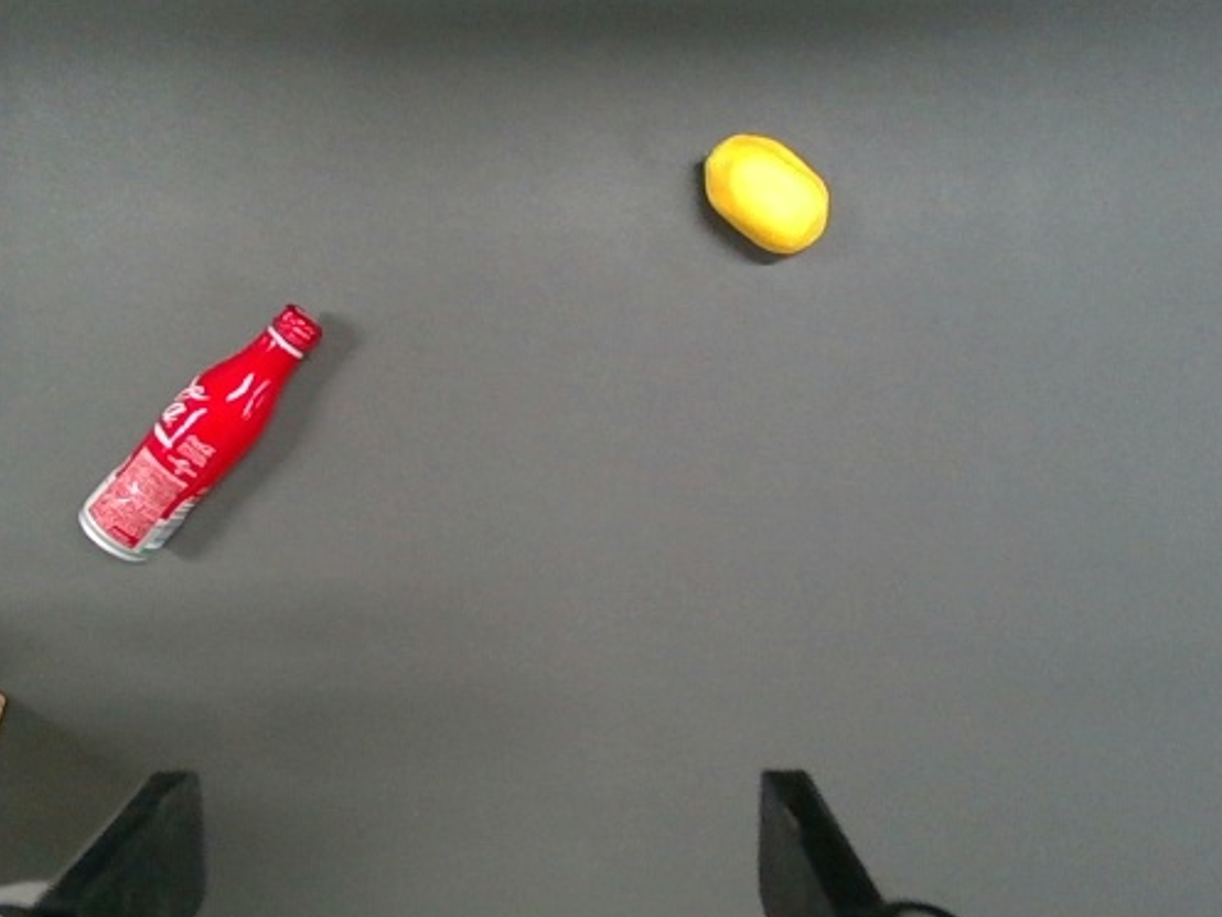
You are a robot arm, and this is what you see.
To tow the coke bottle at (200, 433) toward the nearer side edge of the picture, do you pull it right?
no
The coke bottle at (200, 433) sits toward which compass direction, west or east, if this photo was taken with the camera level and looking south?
east
